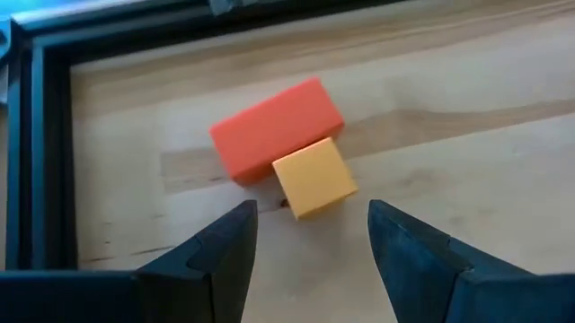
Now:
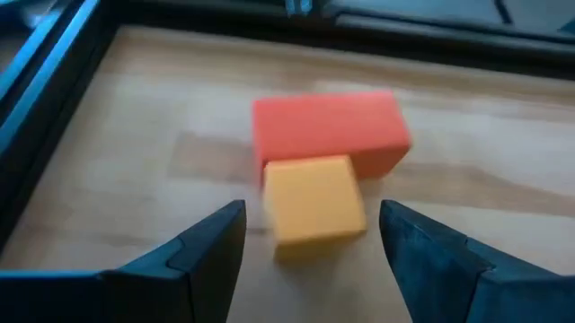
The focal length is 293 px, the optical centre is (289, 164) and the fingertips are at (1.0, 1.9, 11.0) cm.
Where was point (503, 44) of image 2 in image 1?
out of view
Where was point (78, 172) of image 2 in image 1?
[99, 210]
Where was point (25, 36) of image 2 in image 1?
[5, 113]
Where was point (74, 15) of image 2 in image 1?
[30, 81]
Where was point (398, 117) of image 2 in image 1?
[328, 99]
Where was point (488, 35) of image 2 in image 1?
out of view
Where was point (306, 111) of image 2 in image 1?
[253, 122]
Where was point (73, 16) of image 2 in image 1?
[30, 82]
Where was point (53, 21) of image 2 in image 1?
[18, 93]
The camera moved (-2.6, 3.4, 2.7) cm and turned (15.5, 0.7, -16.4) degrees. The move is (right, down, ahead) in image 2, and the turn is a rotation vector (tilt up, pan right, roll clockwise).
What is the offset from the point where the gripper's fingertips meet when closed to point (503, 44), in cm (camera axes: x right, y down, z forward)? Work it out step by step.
Match in image 1: out of view, so can't triangulate
Depth by eye ~ 17.8 cm
Right of the camera ~ 13.2 cm
Down from the camera ~ -7.4 cm
Offset = (right, down, depth) - fingertips = (13.2, -7.4, 17.8) - (1.0, 1.9, 11.0) = (12.2, -9.3, 6.8) cm
If I closed now, would that point be between the fingertips? no
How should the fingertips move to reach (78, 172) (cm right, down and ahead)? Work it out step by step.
Match in image 1: (99, 210)
Lens distortion: small
Corrected for the turn = (99, 210) rotated by (-15.5, -0.7, 16.4) degrees = (66, 234)
Parallax in y = 234 - 172 = 62 px
Pixels from centre = 234 - 164 = 70 px
Depth = (focal length * move down - pixels from centre * move ahead) / parallax = (293 * 3.4 - 70 * 2.7) / 62 = (996.2 - 189) / 62 = 807.2 / 62 = 13.0 cm
Right of the camera = (x - centre x) * depth / focal length = (78 - 289) * 13.0 / 293 = -9.4 cm
Down from the camera = (y - centre y) * depth / focal length = (172 - 164) * 13.0 / 293 = 0.4 cm
Offset = (right, down, depth) - fingertips = (-9.4, 0.4, 13.0) - (1.0, 1.9, 11.0) = (-10.4, -1.5, 2.0) cm
If I closed now, would that point be between the fingertips? no
